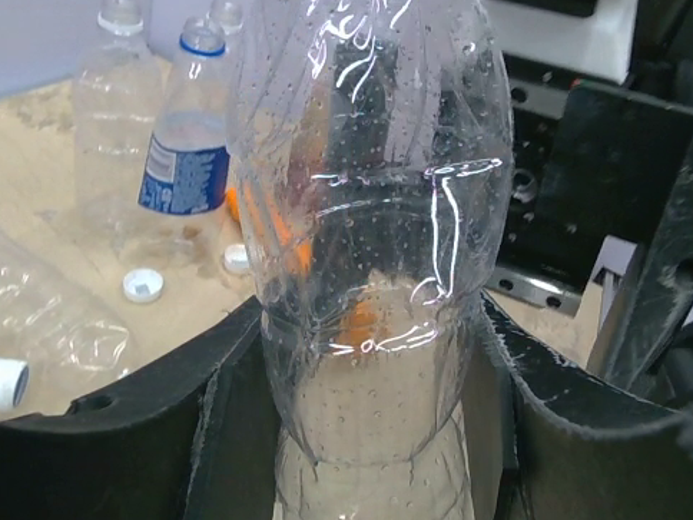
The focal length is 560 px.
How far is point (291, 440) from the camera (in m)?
0.099
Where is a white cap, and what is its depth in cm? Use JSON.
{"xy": [0, 386], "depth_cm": 32.4}
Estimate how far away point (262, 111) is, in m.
0.092
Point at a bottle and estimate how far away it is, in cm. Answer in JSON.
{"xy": [370, 113], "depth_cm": 8.9}
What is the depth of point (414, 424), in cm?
9.6
